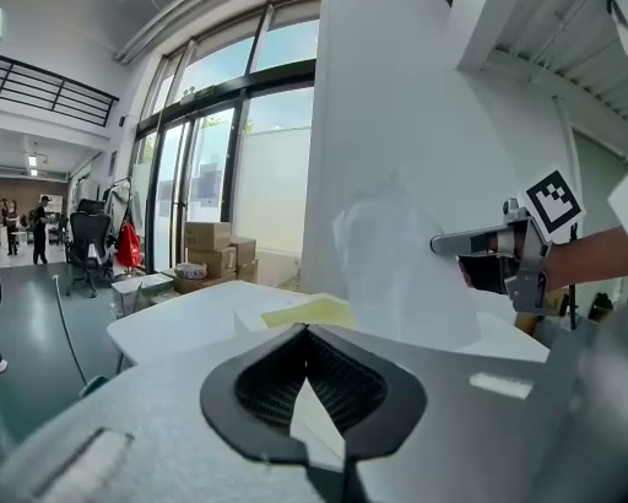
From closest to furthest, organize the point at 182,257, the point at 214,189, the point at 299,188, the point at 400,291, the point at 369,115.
the point at 400,291 → the point at 369,115 → the point at 299,188 → the point at 214,189 → the point at 182,257

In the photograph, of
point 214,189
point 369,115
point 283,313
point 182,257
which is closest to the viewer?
point 283,313

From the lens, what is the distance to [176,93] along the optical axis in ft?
6.40

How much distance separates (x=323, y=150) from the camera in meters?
1.22

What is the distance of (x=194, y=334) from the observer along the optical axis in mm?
393

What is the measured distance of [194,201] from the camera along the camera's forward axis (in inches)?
76.47

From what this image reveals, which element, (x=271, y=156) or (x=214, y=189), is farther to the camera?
(x=214, y=189)

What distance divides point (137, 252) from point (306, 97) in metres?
2.91

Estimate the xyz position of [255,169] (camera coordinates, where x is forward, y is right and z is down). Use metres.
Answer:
(1.715, -0.588, -0.826)

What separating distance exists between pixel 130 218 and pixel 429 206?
350.4 centimetres

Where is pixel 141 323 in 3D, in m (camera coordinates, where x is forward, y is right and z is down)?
(0.369, -0.453, 0.204)

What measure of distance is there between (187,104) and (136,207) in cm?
168.7

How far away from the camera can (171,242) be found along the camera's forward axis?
2.05 meters

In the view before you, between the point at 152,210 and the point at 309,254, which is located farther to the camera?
the point at 152,210

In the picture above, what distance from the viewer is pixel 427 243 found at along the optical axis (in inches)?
9.90

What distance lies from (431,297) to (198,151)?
104.86 inches

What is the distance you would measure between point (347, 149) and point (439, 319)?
4.084ft

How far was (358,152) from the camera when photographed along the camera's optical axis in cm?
116.5

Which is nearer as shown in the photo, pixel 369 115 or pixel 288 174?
pixel 369 115

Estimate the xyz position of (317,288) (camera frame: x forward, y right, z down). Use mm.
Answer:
(1335, 23, 271)

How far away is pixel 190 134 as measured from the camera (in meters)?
1.84

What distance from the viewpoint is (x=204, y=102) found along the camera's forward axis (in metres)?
1.71

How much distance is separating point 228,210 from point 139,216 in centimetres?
179.6
